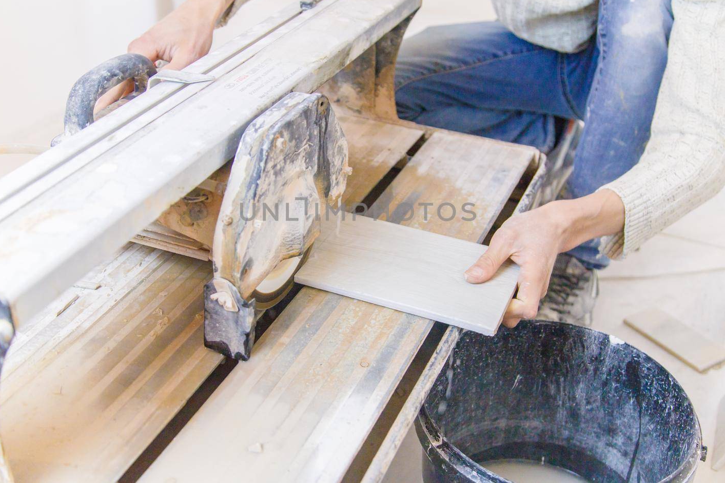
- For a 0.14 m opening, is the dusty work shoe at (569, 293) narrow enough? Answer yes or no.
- Yes
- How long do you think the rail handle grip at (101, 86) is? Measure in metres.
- 0.12 m
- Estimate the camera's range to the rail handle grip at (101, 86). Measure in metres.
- 0.98 m
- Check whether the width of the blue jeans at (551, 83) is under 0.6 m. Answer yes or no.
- Yes
